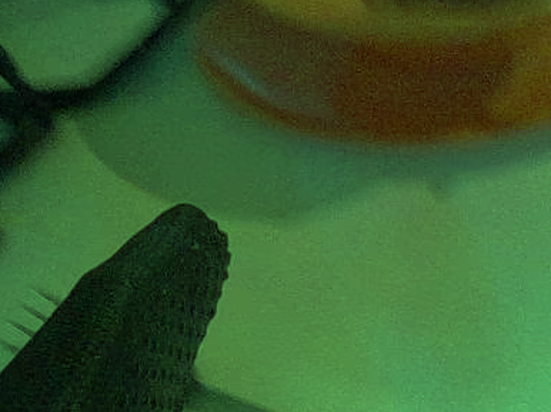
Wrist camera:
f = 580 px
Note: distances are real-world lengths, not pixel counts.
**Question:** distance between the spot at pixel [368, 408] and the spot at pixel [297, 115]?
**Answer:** 11.4cm.

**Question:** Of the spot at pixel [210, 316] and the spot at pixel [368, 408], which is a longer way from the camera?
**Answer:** The spot at pixel [368, 408].

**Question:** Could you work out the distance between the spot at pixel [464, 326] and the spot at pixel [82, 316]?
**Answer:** 12.8cm.

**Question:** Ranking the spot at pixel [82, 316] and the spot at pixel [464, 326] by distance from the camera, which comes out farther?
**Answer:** The spot at pixel [464, 326].

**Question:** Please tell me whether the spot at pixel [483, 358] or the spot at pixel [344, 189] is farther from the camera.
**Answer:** The spot at pixel [344, 189].

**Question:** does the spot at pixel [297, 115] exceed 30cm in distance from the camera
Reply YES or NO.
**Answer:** NO.

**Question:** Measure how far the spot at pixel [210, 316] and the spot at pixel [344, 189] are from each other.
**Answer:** 13.1cm.

